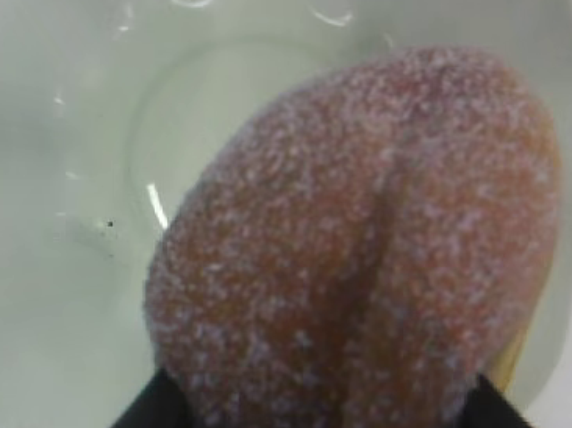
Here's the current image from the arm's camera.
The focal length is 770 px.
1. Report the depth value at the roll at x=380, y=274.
97 millimeters
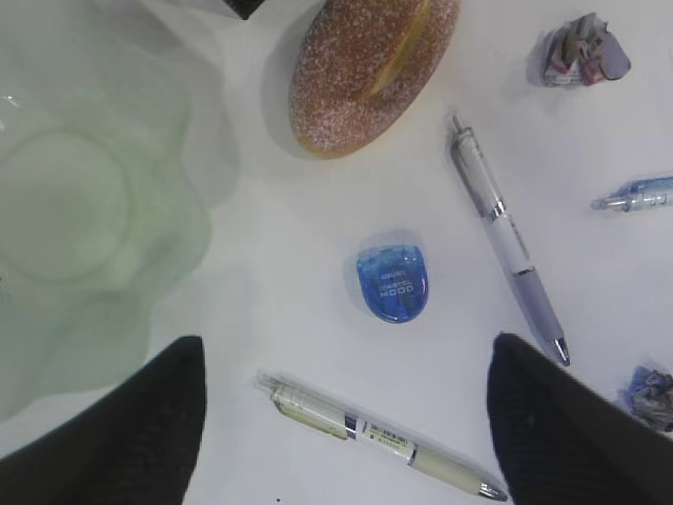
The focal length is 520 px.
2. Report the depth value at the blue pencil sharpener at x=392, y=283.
273 millimeters
